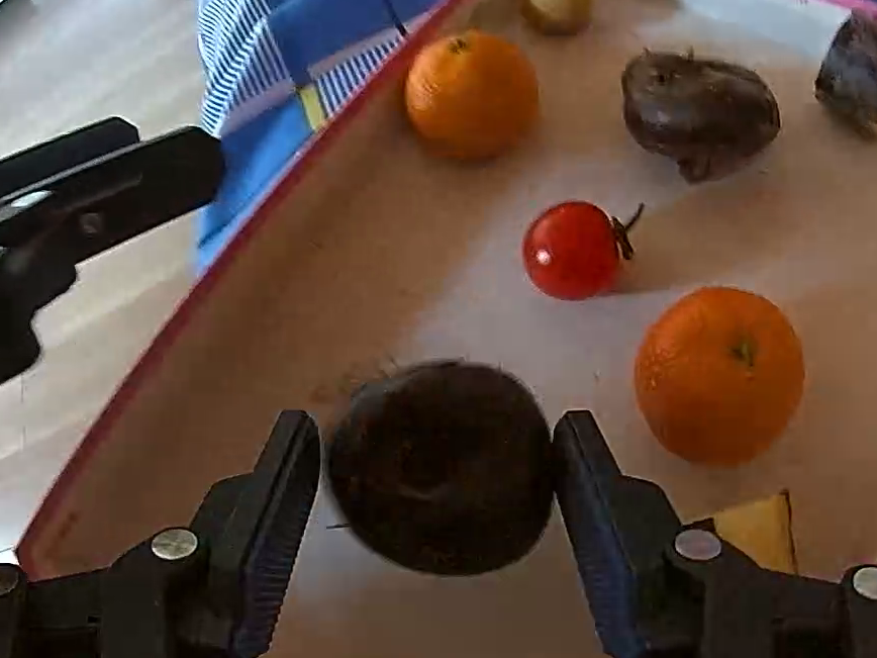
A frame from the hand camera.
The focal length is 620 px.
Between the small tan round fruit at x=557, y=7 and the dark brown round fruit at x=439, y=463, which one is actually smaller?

the small tan round fruit

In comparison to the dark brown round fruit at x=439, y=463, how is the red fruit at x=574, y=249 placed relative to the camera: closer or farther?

farther

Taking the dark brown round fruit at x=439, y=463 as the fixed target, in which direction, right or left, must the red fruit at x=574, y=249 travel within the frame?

left

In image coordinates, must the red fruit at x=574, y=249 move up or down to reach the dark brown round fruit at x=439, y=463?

down

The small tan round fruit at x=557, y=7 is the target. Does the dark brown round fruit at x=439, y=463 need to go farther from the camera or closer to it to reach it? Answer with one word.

farther

